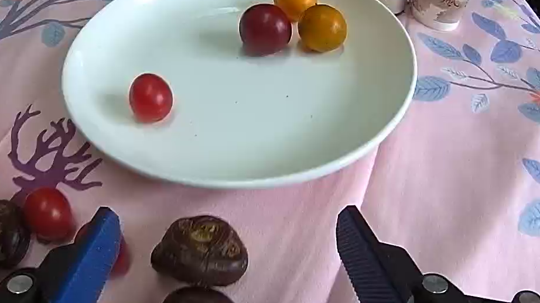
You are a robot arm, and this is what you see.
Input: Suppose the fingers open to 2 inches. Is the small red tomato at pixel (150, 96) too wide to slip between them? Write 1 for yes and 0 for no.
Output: 0
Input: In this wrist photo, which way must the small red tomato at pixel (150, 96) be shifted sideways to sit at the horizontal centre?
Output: right
